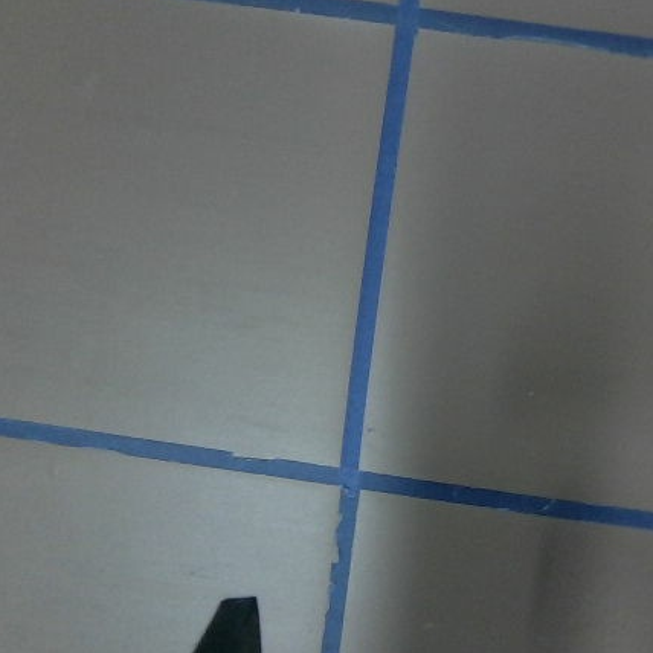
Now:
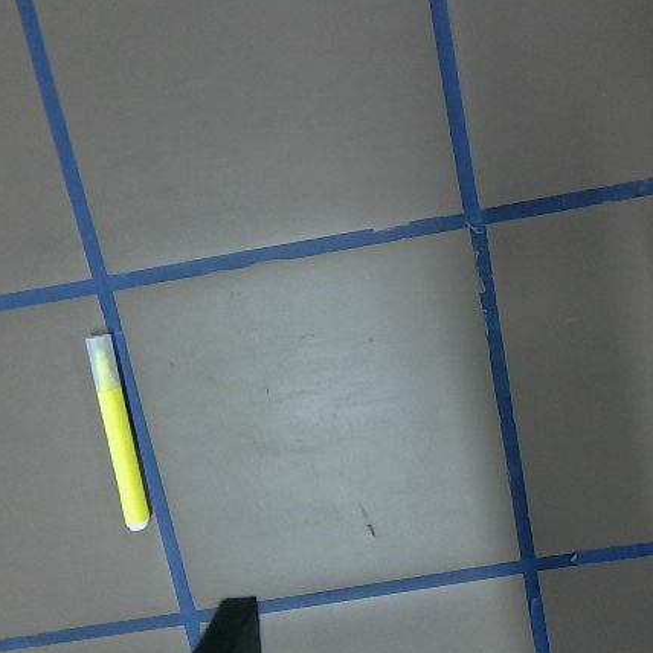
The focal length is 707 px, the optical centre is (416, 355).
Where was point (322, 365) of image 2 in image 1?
[127, 585]
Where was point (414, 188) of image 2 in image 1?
[292, 424]
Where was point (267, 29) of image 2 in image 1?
[183, 204]
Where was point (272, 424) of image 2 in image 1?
[47, 633]
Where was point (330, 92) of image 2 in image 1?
[231, 291]
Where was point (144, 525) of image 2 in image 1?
out of view
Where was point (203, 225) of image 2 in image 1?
[43, 386]
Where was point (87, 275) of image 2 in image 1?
out of view
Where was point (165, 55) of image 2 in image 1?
[62, 194]
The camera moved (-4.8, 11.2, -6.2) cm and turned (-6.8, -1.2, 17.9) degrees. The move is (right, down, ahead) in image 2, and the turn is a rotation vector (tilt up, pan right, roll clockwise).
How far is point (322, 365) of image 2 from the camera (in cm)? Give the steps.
Same point in image 1: (127, 585)
Lens distortion: small
Corrected for the turn = (127, 585) rotated by (6.8, 1.2, -17.9) degrees = (222, 566)
Shift in y = 566 - 365 = 201 px
Pixels from centre = 566 - 355 = 211 px
Depth = (focal length * move down - pixels from centre * move ahead) / shift = (707 * 11.2 - 211 * (-6.2)) / 201 = (7918.4 - (-1308.2)) / 201 = 9226.6 / 201 = 45.9 cm
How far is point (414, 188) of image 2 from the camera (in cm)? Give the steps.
Same point in image 1: (292, 424)
Lens distortion: small
Corrected for the turn = (292, 424) rotated by (6.8, 1.2, -17.9) degrees = (322, 373)
Shift in y = 373 - 188 = 185 px
Pixels from centre = 373 - 355 = 18 px
Depth = (focal length * move down - pixels from centre * move ahead) / shift = (707 * 11.2 - 18 * (-6.2)) / 185 = (7918.4 - (-111.6)) / 185 = 8030 / 185 = 43.4 cm
